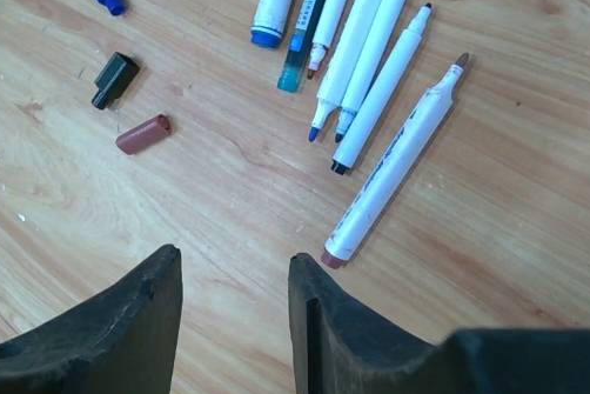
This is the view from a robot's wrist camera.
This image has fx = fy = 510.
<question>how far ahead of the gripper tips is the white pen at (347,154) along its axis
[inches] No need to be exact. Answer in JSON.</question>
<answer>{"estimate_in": 3}</answer>
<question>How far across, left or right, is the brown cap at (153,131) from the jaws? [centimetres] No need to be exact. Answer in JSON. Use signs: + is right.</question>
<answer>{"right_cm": -5}</answer>
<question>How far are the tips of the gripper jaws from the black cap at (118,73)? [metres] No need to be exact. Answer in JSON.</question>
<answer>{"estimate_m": 0.18}</answer>
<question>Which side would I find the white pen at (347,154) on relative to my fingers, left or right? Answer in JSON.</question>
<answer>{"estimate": "right"}</answer>
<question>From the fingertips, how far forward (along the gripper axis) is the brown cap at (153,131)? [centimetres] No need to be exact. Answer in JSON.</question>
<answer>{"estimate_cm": 13}</answer>
